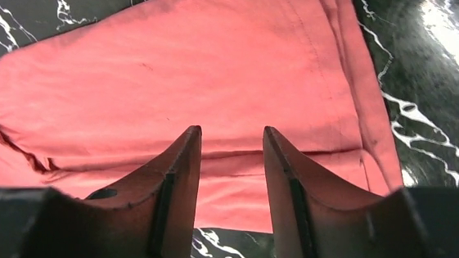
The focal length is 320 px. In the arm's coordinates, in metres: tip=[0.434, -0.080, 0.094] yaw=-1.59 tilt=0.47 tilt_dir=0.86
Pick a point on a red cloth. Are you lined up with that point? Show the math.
Red cloth: at (254, 46)
Going straight down, the gripper lands at: (275, 59)
Offset right in the picture: about -0.014 m
Offset up in the picture: about 0.008 m
Picture right, in the arm's axes = (cos(yaw), sin(yaw)) = (cos(-1.59), sin(-1.59)) = (-0.019, -1.000)
Picture up, in the arm's axes = (-sin(yaw), cos(yaw)) = (1.000, -0.019)
Move = offset right * picture right + offset up * picture up = -0.014 * (-0.019, -1.000) + 0.008 * (1.000, -0.019) = (0.008, 0.014) m
Target = tip + move = (0.434, -0.080) + (0.008, 0.014) = (0.442, -0.066) m
Distance to move = sqrt(0.008^2 + 0.014^2) = 0.016 m
Lined up (within 0.02 m)? 0.016 < 0.02, so yes
